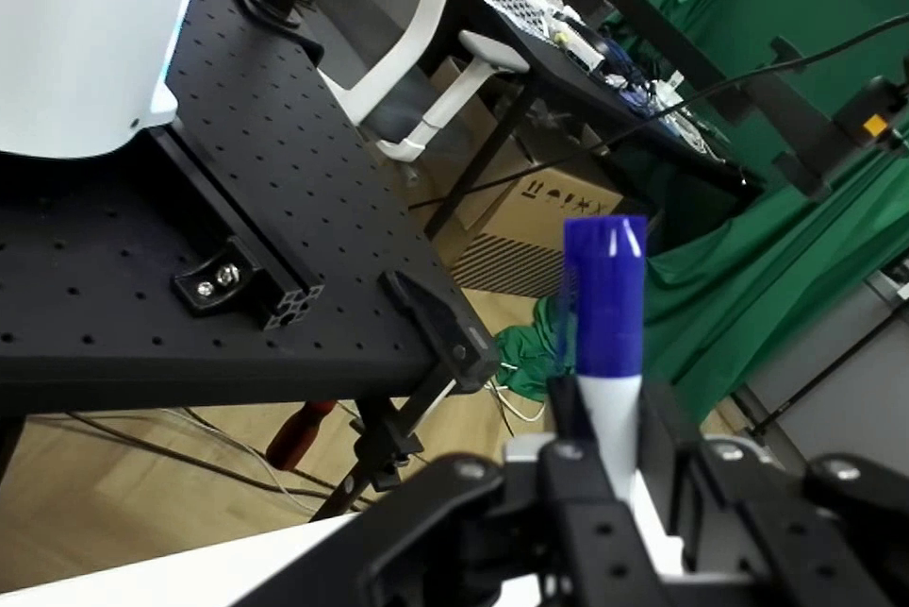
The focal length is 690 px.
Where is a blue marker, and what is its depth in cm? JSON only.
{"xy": [603, 239], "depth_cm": 16.2}
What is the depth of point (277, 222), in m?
0.459
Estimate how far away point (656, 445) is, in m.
0.146
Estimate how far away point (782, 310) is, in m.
2.201
